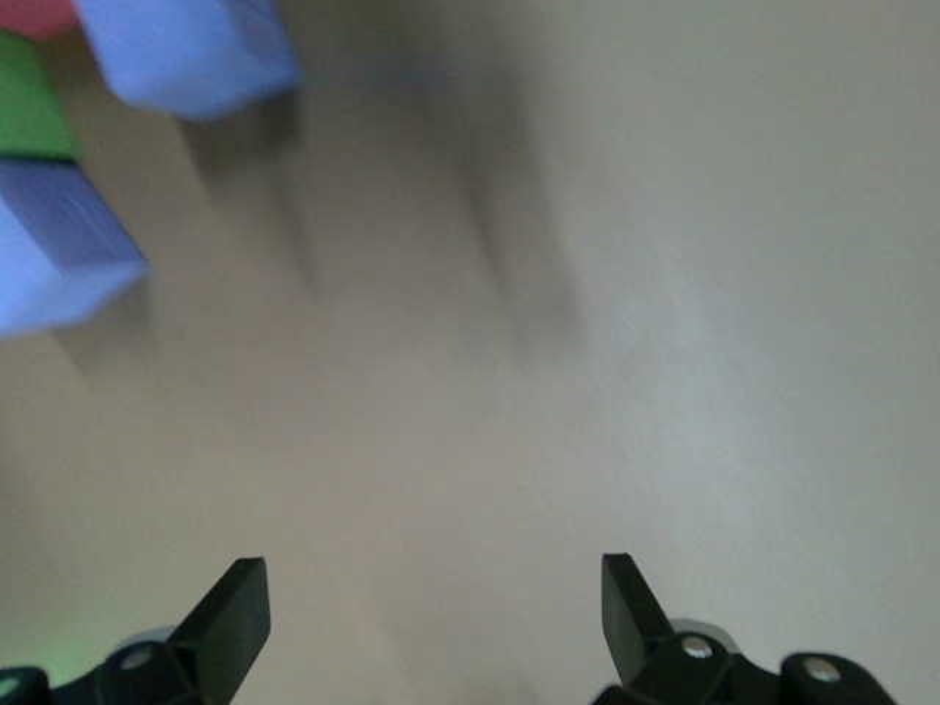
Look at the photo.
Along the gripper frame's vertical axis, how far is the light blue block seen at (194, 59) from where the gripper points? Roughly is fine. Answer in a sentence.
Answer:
The up/down offset of the light blue block seen at (194, 59) from the tool axis, in gripper coordinates, is 170 millimetres up.
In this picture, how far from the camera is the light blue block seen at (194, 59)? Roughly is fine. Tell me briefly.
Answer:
Close to 227 millimetres.
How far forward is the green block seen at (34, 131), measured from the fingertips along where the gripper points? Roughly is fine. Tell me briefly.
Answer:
Roughly 136 millimetres.
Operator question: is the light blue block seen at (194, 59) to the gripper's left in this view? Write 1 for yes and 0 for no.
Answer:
1
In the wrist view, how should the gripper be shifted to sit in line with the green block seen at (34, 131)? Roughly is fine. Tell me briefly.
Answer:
205 millimetres left and 156 millimetres up, then it's aligned.
